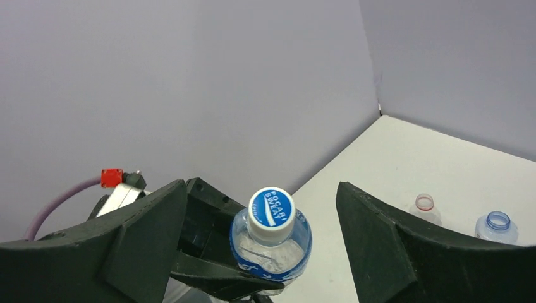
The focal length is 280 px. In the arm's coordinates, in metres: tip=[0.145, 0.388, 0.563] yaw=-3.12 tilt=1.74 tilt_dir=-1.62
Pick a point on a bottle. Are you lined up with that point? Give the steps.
Bottle: pixel (270, 236)
Going straight down, the gripper lands at: (279, 215)
Offset right in the image ~ -0.009 m
Offset up in the image ~ -0.006 m
Image right, in the arm's axes = (cos(yaw), sin(yaw)) = (cos(-3.12), sin(-3.12)) = (-1.000, -0.022)
Image up, in the arm's axes = (-sin(yaw), cos(yaw)) = (0.022, -1.000)
Move = offset right * image right + offset up * image up = -0.009 * (-1.000, -0.022) + (-0.006) * (0.022, -1.000) = (0.009, 0.006) m
Goal = tip + move = (0.145, 0.388) + (0.009, 0.006) = (0.154, 0.394) m
Length of the move = sqrt(0.009**2 + 0.006**2) = 0.011 m
Lined up (within 0.02 m)? 0.011 < 0.02, so yes
